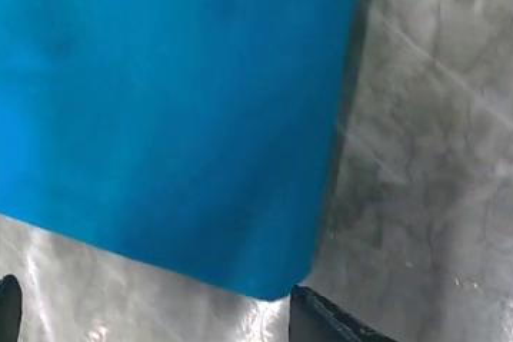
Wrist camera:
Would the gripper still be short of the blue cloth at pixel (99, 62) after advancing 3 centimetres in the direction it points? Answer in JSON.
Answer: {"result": true}
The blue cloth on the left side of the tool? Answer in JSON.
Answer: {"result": true}
